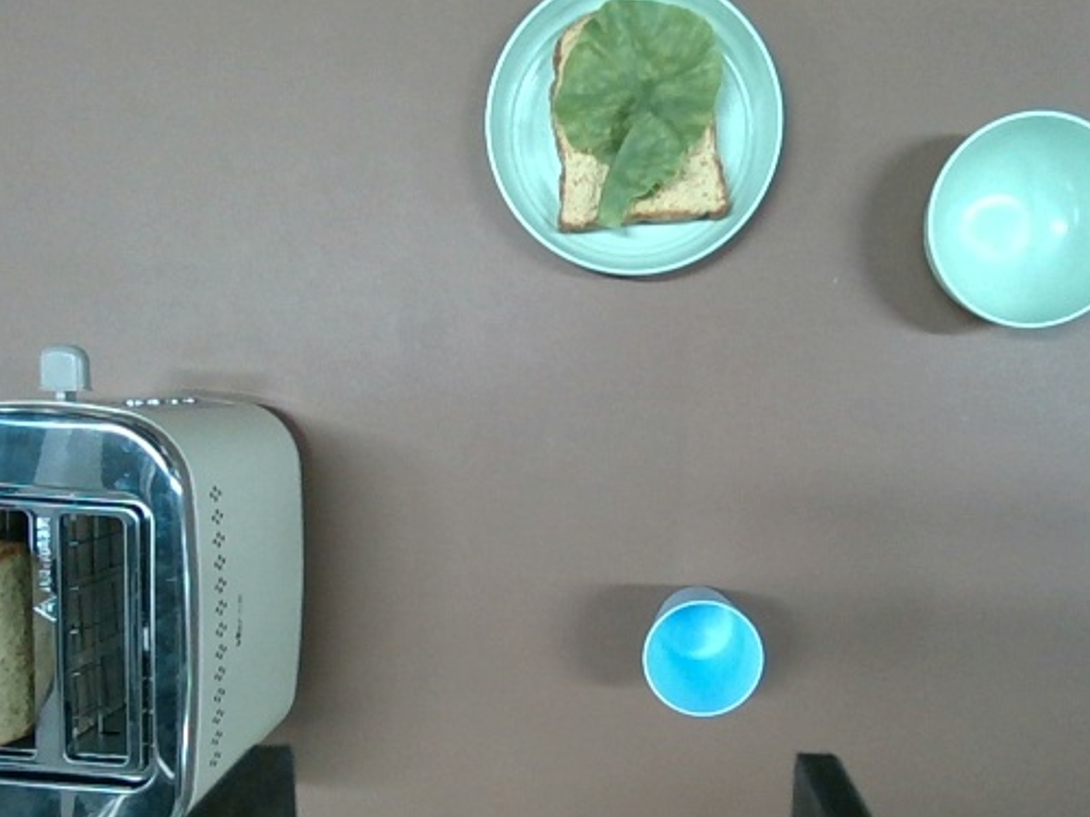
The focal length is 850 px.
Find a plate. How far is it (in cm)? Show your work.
Location: (520, 147)
Edges: (486, 121), (783, 121)
Apparent span = 783 - 486 = 297 px
Real span ≈ 20.1 cm
Distance = focal length × real span / apparent span = 850 × 20.1 / 297 = 57.5 cm
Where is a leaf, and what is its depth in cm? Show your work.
Location: (643, 70)
Edges: (564, 66), (692, 145)
Apparent span = √((692 - 564)² + (145 - 66)²) = 150 px
Real span ≈ 10.1 cm
Distance = focal length × real span / apparent span = 850 × 10.1 / 150 = 57.2 cm
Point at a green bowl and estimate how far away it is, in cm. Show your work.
Location: (1036, 197)
Edges: (1034, 112), (1034, 326)
Apparent span = 326 - 112 = 214 px
Real span ≈ 13.5 cm
Distance = focal length × real span / apparent span = 850 × 13.5 / 214 = 53.6 cm
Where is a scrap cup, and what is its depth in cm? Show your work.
Location: (702, 643)
Edges: (659, 696), (741, 614)
Apparent span = √((741 - 659)² + (696 - 614)²) = 116 px
Real span ≈ 8.2 cm
Distance = focal length × real span / apparent span = 850 × 8.2 / 116 = 60.1 cm
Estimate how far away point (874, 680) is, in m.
0.629
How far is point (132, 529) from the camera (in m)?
0.454
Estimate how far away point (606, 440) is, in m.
0.615
